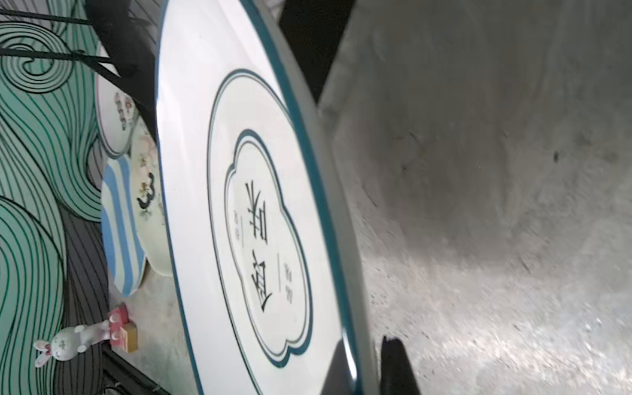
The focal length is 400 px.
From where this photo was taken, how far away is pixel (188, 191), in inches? about 8.5 in
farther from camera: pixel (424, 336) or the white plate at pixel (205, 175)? pixel (424, 336)
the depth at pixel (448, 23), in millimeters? about 212 mm
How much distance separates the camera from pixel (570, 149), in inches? about 6.8 in
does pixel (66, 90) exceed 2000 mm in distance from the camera no
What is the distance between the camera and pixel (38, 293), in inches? about 29.8 in
